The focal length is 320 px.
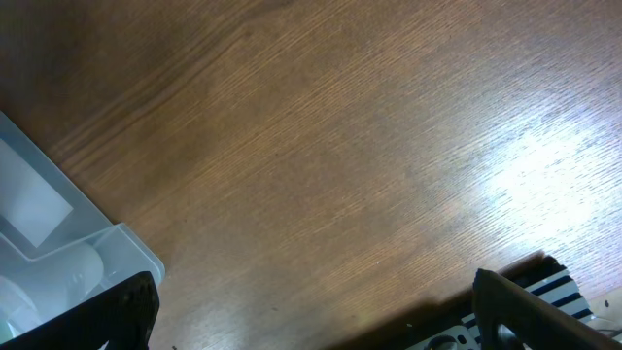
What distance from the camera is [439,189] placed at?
0.287 meters

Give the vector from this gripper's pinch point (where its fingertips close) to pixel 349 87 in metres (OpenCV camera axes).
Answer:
(0.036, -0.110, 0.176)

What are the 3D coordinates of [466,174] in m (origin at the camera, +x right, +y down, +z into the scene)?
(0.141, 0.000, 0.281)

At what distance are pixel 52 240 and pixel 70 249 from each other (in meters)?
0.068

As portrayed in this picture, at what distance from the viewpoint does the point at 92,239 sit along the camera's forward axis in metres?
0.318

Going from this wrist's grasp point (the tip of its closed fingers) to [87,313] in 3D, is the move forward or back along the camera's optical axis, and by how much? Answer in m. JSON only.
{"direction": "back", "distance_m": 0.027}

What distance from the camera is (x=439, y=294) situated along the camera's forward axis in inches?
12.33

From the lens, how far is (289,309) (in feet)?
1.092

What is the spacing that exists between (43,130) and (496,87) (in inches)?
16.57

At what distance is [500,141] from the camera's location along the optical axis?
10.68 inches

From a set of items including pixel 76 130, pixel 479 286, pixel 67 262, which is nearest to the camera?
pixel 479 286

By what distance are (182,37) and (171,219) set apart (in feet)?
0.568

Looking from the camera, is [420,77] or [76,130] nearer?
[420,77]

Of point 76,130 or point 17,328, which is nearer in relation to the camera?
point 17,328

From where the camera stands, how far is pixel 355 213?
29.9 cm

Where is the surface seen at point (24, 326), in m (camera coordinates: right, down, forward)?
(-0.204, 0.110, 0.226)

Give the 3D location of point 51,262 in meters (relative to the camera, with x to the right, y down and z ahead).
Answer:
(-0.210, 0.072, 0.255)

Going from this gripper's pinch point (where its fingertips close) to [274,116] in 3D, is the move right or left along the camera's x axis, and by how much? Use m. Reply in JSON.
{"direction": "left", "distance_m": 0.030}

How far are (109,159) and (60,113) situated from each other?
62mm

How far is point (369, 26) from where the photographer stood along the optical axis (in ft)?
0.847

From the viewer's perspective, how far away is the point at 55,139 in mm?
308

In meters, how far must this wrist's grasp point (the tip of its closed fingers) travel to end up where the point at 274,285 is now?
0.248

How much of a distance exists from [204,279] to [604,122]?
15.56 inches

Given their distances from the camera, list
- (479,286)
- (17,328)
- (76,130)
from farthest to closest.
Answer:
(76,130), (17,328), (479,286)

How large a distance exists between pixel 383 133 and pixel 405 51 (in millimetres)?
70

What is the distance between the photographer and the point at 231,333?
0.347 m

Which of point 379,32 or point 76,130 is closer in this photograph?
point 379,32
